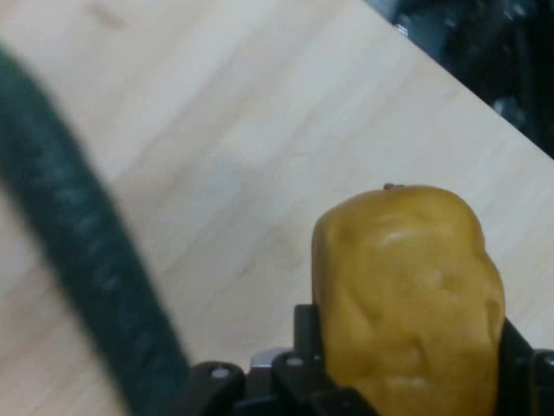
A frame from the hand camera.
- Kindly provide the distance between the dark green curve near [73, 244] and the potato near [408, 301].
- 7 inches
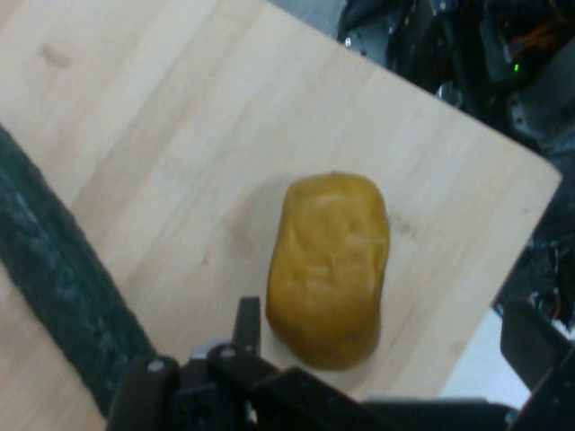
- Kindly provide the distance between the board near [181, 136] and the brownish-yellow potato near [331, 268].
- 5 inches
